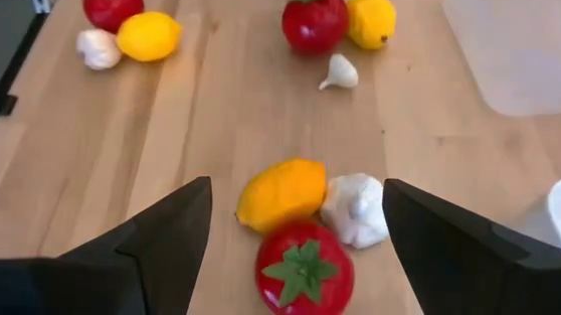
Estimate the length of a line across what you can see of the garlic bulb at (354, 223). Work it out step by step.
Real span ~ 5.5 cm
Opposite edges: (348, 175), (358, 249)
Apparent span = sqrt((358 - 348)**2 + (249 - 175)**2) = 75 px
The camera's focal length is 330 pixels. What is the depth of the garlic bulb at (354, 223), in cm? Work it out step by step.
Depth = focal length * real span / apparent span = 330 * 5.5 / 75 = 24.2 cm
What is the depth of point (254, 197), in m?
0.24
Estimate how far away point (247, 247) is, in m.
0.27
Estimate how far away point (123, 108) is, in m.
0.35
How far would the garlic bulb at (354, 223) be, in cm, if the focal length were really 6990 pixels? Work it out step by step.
Depth = focal length * real span / apparent span = 6990 * 5.5 / 75 = 512.6 cm
